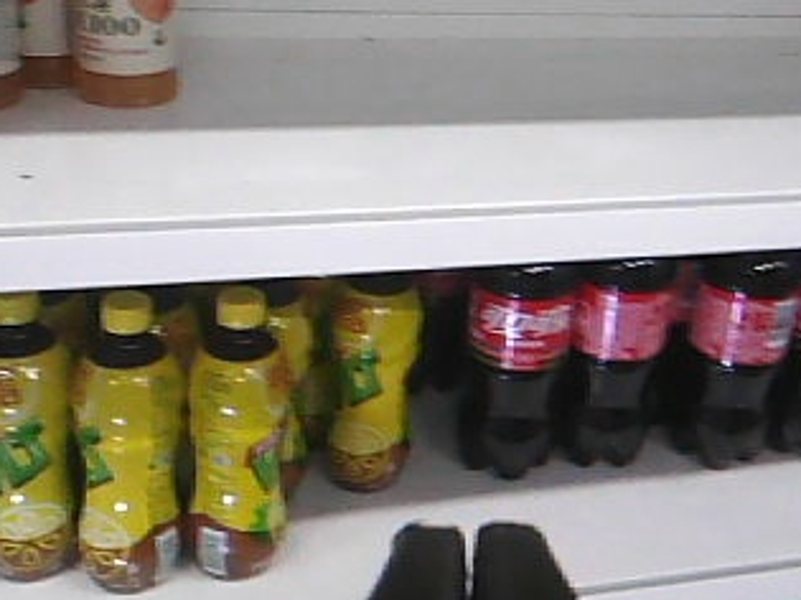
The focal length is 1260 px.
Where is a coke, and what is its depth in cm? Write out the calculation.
Pixel: (520, 306)
Edges: (471, 363), (554, 373)
Size in pixels = sqrt((554 - 471)^2 + (373 - 363)^2) = 84 px
True size ≈ 6.3 cm
Depth = focal length * true size / size in pixels = 1260 * 6.3 / 84 = 94.5 cm
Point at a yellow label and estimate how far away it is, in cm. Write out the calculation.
Pixel: (237, 400)
Edges: (195, 441), (279, 443)
Size in pixels = sqrt((279 - 195)^2 + (443 - 441)^2) = 84 px
True size ≈ 5.2 cm
Depth = focal length * true size / size in pixels = 1260 * 5.2 / 84 = 78.0 cm
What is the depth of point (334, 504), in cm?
93.1
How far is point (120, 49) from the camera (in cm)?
78.5
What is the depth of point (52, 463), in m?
0.80
